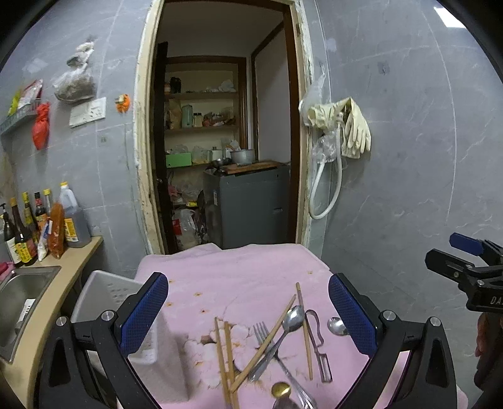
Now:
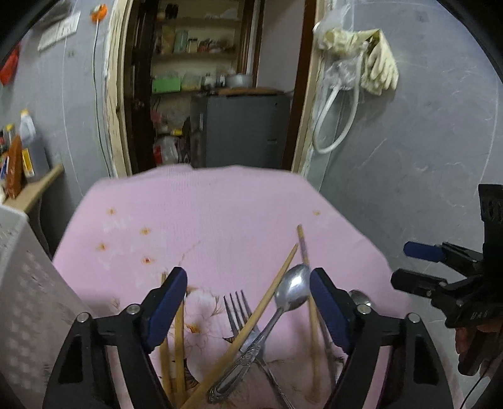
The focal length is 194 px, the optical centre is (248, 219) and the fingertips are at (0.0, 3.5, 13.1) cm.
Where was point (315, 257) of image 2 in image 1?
[307, 302]
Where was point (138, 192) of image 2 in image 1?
[187, 267]
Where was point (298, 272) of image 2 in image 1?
[295, 310]
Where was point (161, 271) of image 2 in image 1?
[214, 316]
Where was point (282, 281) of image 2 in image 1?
[286, 315]
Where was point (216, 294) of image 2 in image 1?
[248, 325]
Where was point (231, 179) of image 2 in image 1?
[250, 254]
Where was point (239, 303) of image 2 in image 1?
[262, 329]
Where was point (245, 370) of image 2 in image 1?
[267, 363]
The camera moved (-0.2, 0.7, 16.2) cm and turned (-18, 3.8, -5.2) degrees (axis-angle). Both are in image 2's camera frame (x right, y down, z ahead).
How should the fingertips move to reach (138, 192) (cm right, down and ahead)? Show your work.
Match in image 1: (187, 267)
Lens distortion: too large to triangulate
Depth by eye ≈ 28.7 cm
Right of the camera ≈ -18.5 cm
Down from the camera ≈ -4.6 cm
From the fingertips = (right, down, depth) - fingertips = (-18.5, -4.6, 28.7) - (0.0, 3.5, 13.1) = (-18.5, -8.1, 15.6) cm
Between the fingers? no
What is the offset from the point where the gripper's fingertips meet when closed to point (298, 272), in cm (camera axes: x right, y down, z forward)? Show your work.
Match in image 1: (295, 310)
Lens distortion: too large to triangulate
Depth by eye ≈ 19.7 cm
Right of the camera ≈ 5.3 cm
Down from the camera ≈ 5.7 cm
From the fingertips = (right, down, depth) - fingertips = (5.3, 5.7, 19.7) - (0.0, 3.5, 13.1) = (5.3, 2.2, 6.6) cm
Between the fingers? no
